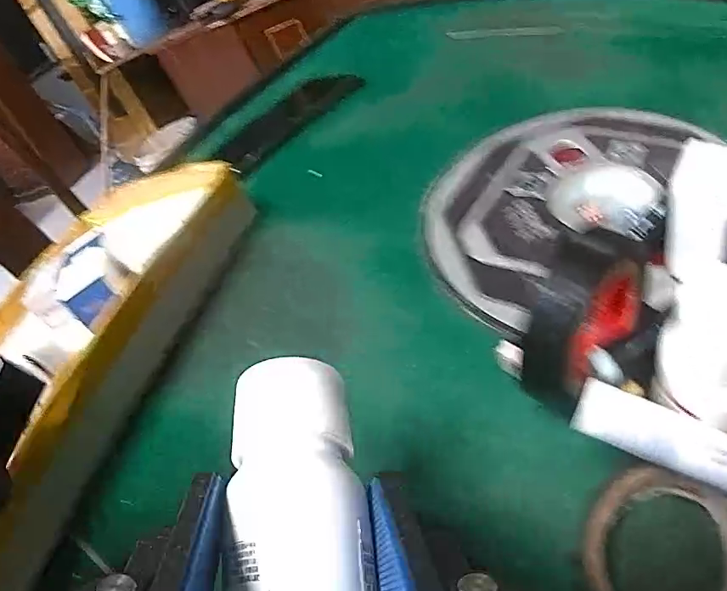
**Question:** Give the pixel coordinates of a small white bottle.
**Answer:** x=295, y=509

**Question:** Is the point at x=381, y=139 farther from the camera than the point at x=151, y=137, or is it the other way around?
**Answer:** The point at x=151, y=137

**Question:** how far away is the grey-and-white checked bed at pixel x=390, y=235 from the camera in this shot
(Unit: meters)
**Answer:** No grey-and-white checked bed visible

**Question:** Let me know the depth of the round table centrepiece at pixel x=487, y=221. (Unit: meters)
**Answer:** Approximately 0.256 meters

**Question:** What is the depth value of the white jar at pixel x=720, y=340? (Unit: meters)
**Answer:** Approximately 0.104 meters

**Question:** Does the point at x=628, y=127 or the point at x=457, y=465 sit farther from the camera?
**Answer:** The point at x=628, y=127

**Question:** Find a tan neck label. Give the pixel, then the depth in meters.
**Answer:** Tan neck label not visible

